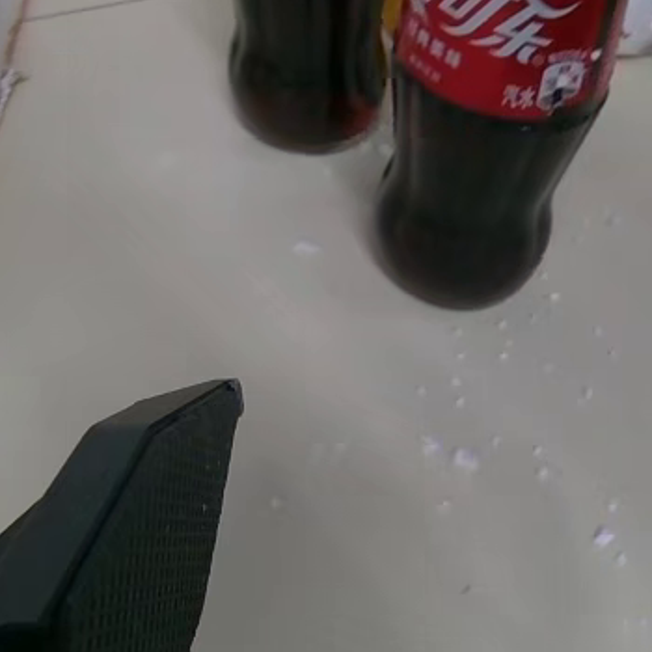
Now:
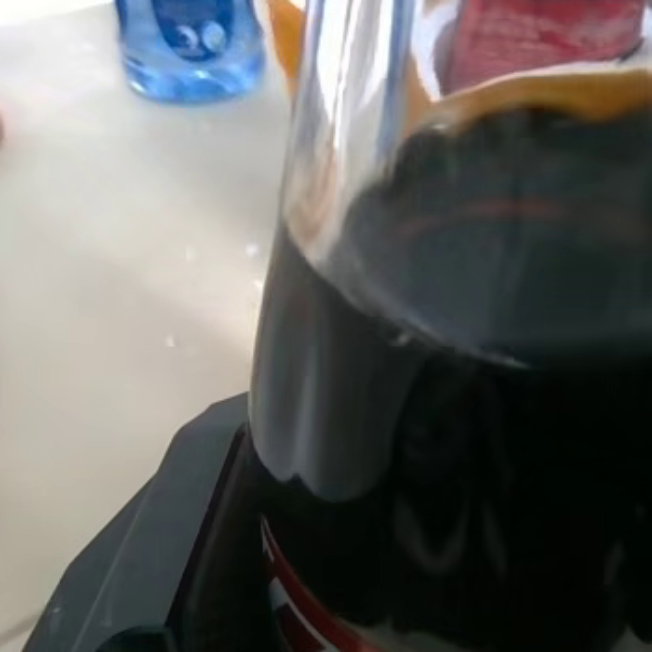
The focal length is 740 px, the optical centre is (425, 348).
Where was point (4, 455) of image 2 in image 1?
out of view
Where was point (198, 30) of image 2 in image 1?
out of view
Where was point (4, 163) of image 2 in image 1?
out of view
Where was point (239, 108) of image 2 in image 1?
out of view
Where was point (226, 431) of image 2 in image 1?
out of view
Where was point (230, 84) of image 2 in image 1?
out of view
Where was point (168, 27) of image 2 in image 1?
out of view
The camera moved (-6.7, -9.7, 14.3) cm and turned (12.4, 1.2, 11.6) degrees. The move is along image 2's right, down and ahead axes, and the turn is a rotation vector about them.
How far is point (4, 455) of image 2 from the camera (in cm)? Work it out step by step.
Match in image 1: out of view, so can't triangulate
Estimated depth ≈ 20.3 cm
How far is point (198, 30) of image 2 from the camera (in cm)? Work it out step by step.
Match in image 1: out of view, so can't triangulate
Estimated depth ≈ 34.9 cm
